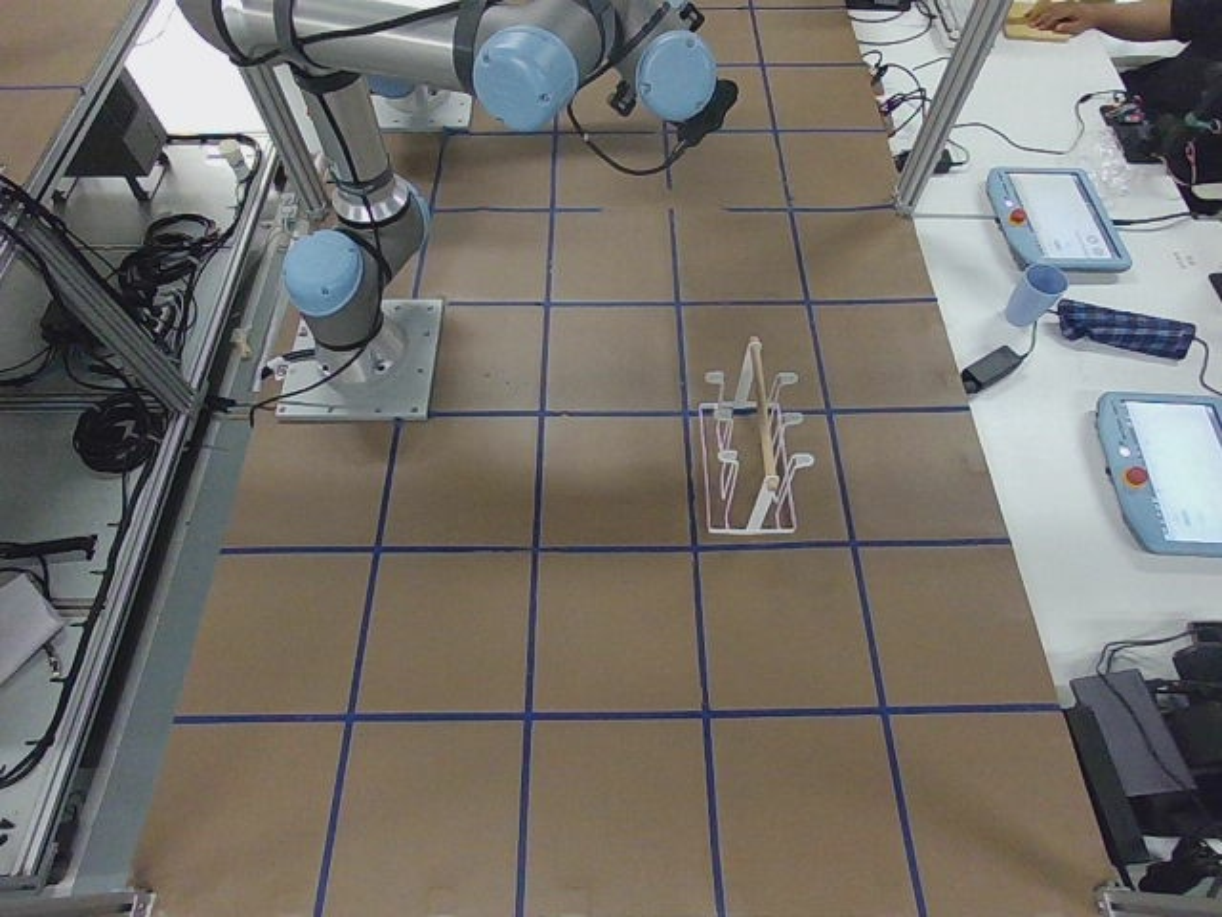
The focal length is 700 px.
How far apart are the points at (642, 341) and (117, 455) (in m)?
1.550
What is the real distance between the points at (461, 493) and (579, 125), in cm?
91.5
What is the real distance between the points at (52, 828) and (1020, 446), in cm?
206.4
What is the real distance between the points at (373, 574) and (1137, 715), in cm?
106.3
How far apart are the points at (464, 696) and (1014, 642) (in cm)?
76.5
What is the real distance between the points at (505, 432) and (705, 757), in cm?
57.5
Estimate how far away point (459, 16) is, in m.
0.587
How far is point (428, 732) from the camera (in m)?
0.935
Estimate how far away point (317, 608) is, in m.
1.018
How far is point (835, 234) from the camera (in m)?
1.386
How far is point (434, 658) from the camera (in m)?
0.983
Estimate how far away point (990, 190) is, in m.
1.532
